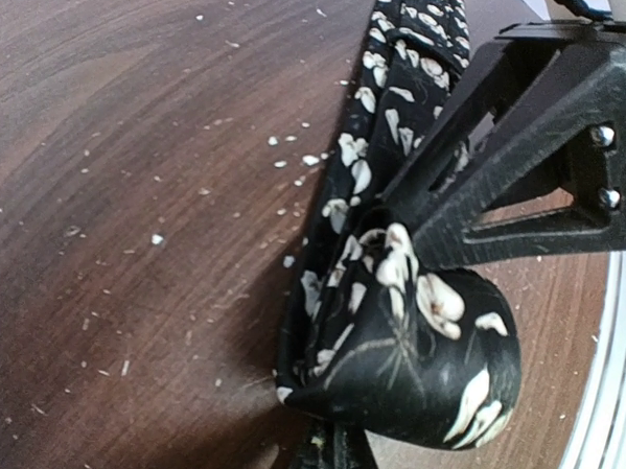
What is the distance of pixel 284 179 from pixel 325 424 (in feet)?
0.26

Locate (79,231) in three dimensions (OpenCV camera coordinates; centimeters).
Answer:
(-7.1, -0.1, 9.1)

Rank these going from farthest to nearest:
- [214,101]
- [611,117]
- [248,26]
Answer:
[248,26]
[214,101]
[611,117]

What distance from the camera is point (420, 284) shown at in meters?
0.08

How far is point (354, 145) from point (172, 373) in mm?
103

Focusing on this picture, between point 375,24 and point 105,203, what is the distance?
169 mm

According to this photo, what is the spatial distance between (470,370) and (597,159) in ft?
0.22

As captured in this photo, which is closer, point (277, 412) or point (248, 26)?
point (277, 412)

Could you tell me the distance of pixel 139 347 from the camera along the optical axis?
0.285ft

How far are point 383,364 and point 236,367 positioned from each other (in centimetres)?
4.7

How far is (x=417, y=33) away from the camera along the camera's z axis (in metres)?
0.18

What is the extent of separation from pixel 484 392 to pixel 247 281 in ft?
0.24

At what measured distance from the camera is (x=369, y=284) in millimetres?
74

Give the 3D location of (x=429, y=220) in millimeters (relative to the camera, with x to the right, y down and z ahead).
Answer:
(31, -4, 89)

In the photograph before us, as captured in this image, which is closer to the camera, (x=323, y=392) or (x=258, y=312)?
(x=323, y=392)

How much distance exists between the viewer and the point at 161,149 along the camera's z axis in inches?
4.32

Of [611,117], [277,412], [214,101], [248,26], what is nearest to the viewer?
[611,117]

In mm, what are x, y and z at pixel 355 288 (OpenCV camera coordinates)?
(10, 12, 78)

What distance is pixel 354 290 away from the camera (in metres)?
0.08

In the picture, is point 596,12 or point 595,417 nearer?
point 596,12

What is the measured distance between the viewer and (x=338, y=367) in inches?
2.58

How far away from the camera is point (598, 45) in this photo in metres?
0.06

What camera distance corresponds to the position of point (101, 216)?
0.10m
